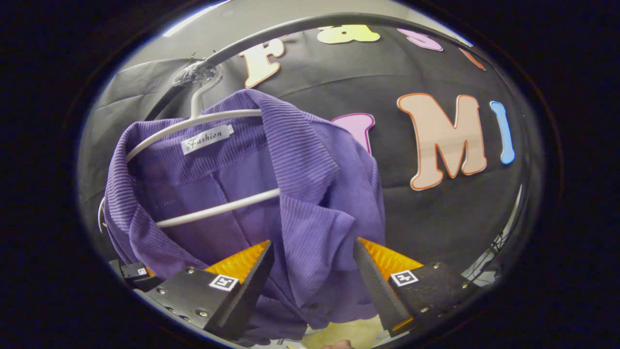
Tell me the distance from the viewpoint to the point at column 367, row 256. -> 10.1 centimeters
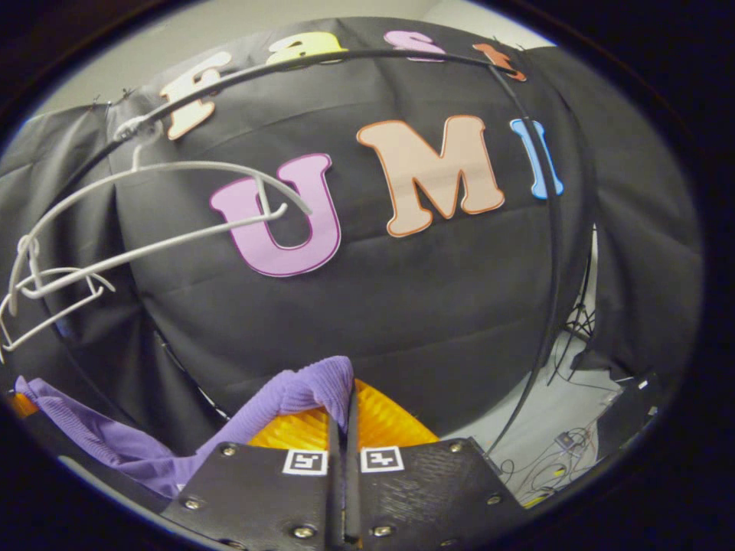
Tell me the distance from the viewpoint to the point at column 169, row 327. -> 47.6 centimeters
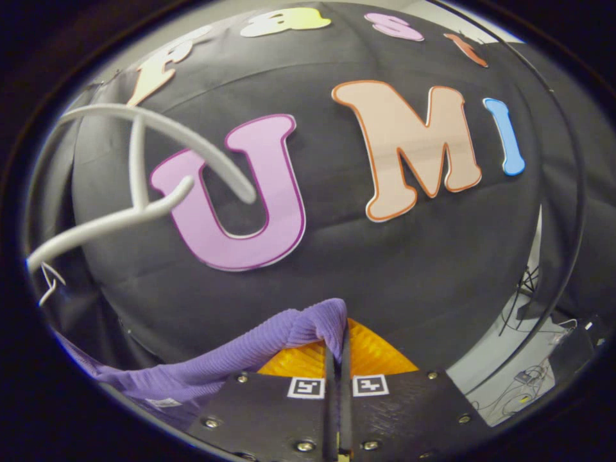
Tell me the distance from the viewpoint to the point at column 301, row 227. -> 37.0 centimeters
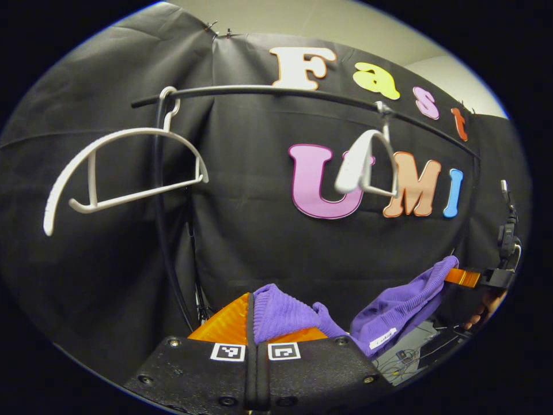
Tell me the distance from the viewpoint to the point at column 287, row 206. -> 64.6 centimeters
